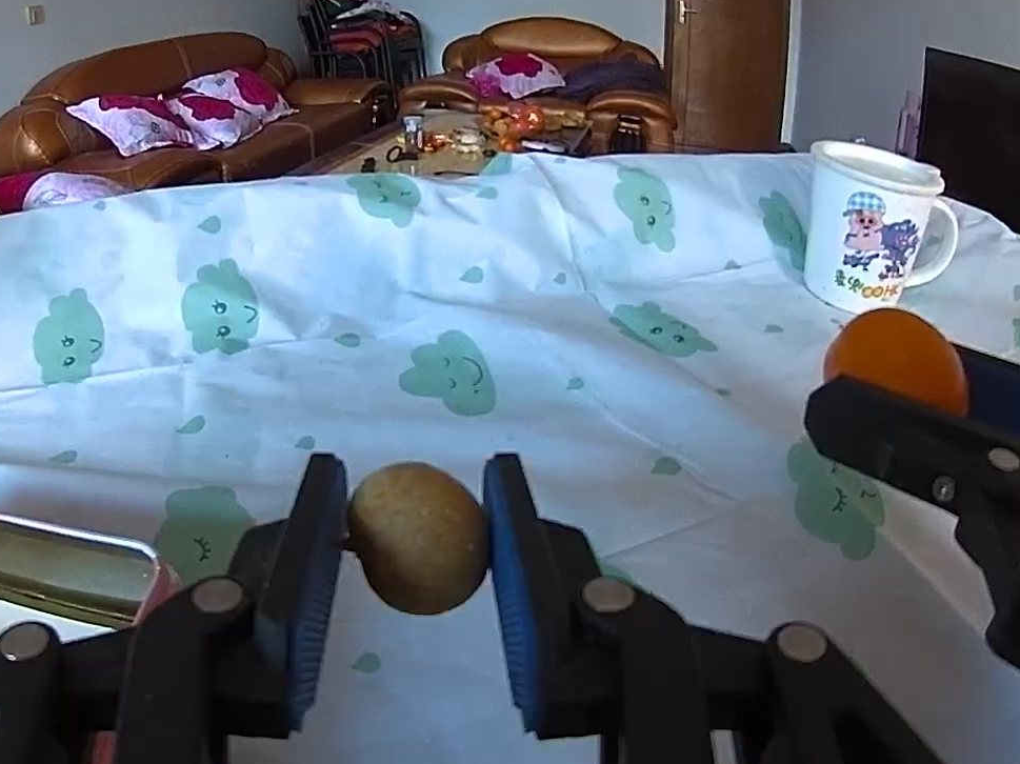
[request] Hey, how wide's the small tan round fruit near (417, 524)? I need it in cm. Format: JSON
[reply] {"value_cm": 2.2}
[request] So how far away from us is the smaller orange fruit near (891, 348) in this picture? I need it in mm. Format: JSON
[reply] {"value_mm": 114}
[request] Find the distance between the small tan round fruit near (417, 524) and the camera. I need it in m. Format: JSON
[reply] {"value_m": 0.100}
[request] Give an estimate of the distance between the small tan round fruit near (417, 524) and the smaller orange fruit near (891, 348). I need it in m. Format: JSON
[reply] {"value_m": 0.109}
